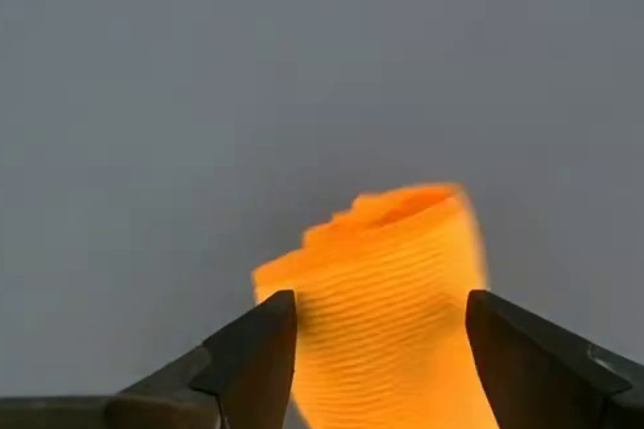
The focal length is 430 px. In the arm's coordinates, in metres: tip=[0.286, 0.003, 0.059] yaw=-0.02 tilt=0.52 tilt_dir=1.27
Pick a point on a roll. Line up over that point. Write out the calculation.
Roll: at (392, 327)
Where the gripper would land: (381, 313)
Gap right in the image ~ 0.001 m
Gap up in the image ~ -0.003 m
Image right, in the arm's axes = (cos(yaw), sin(yaw)) = (cos(-0.02), sin(-0.02)) = (1.000, -0.020)
Image up, in the arm's axes = (-sin(yaw), cos(yaw)) = (0.020, 1.000)
Move = gap right * image right + gap up * image up = 0.001 * (1.000, -0.020) + (-0.003) * (0.020, 1.000) = (0.001, -0.003) m
Target = tip + move = (0.286, 0.003) + (0.001, -0.003) = (0.287, 0.000) m
Distance to move = sqrt(0.001**2 + (-0.003)**2) = 0.003 m
Lined up before the move (within 0.02 m)? 0.003 < 0.02, so yes
